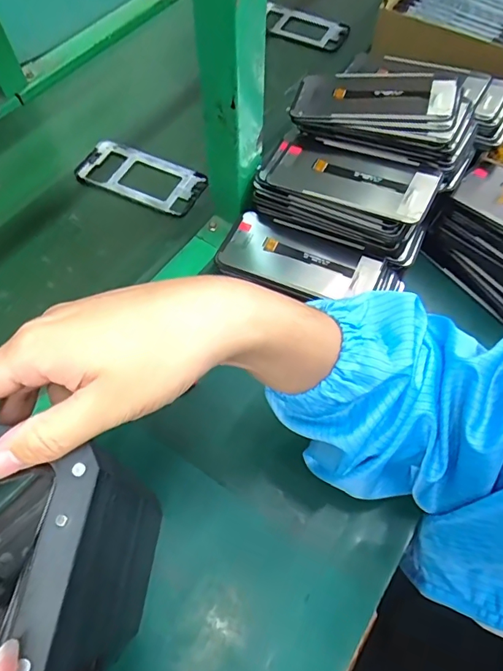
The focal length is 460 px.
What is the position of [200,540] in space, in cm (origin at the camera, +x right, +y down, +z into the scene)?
(-4.2, 16.9, 37.7)

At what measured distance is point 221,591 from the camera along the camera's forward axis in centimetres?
36.1

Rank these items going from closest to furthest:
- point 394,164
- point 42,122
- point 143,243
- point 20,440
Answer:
point 20,440
point 394,164
point 143,243
point 42,122

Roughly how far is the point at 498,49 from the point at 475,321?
0.352 meters

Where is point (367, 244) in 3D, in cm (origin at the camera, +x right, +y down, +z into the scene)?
(11.5, -9.0, 45.2)

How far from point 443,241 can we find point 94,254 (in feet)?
1.281

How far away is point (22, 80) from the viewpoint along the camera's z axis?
25.12 inches

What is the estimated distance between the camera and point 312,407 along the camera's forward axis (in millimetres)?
289

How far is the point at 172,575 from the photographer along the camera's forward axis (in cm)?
36.3

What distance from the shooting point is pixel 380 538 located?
385 millimetres

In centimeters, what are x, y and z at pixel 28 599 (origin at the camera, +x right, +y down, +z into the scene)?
(-9.4, 11.1, 19.2)

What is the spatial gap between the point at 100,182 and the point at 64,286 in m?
0.155

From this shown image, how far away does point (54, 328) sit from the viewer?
0.208 m

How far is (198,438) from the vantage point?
41.5 centimetres

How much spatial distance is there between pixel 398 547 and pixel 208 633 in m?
0.167

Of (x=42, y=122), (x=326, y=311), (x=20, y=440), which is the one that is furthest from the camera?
(x=42, y=122)

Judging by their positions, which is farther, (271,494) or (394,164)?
(394,164)

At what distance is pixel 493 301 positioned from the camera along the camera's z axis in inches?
18.53

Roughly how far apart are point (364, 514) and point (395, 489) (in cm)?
4.0

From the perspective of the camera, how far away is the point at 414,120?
1.404 ft

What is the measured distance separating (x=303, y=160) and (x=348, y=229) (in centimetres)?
9.0

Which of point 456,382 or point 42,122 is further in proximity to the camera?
point 42,122

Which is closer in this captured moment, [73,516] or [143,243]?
[73,516]
